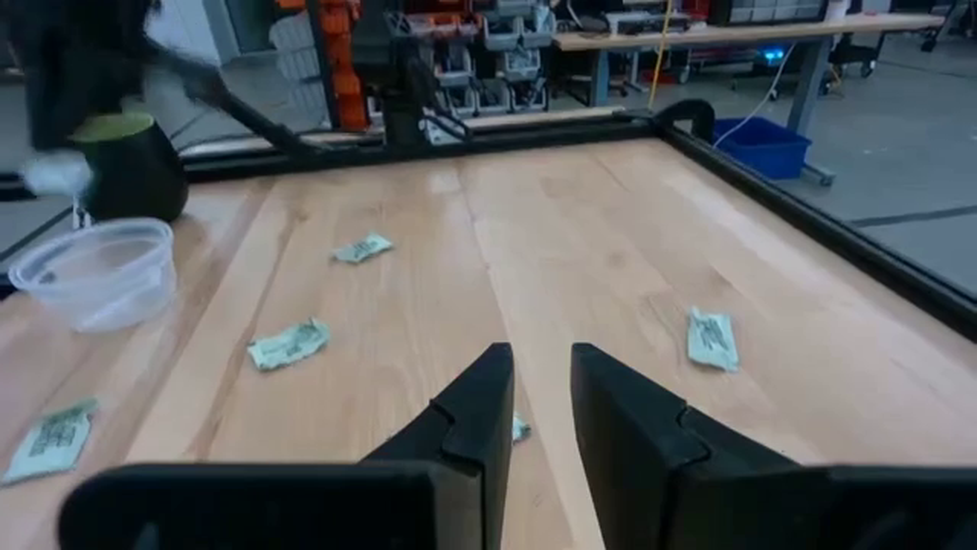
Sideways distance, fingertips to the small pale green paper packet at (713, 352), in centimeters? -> right: 13.7 cm
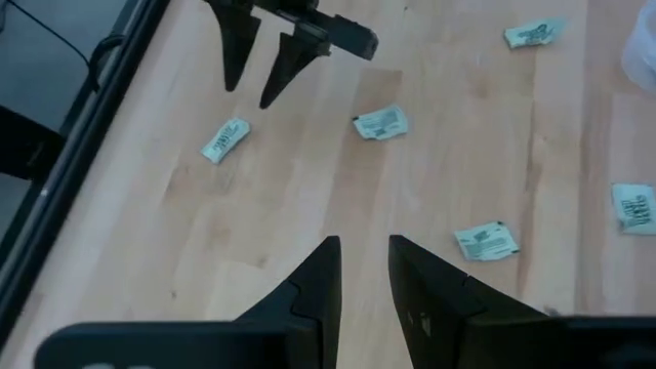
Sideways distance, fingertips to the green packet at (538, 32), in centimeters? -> right: 22.2 cm
